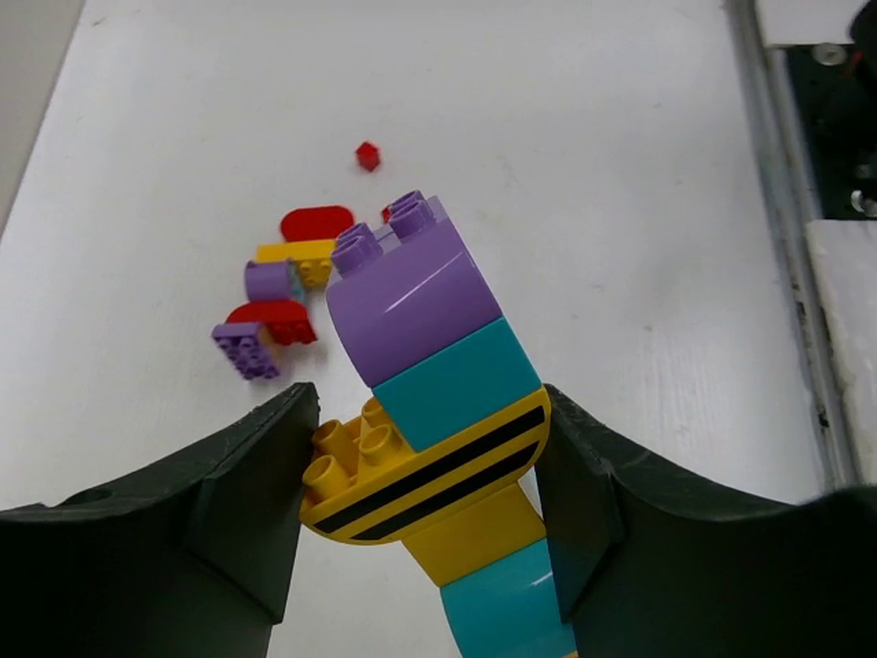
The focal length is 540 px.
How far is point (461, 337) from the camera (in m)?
0.109
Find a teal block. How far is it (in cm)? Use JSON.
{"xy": [483, 373], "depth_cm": 11.2}
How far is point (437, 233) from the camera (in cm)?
11.4
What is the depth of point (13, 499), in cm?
40.7
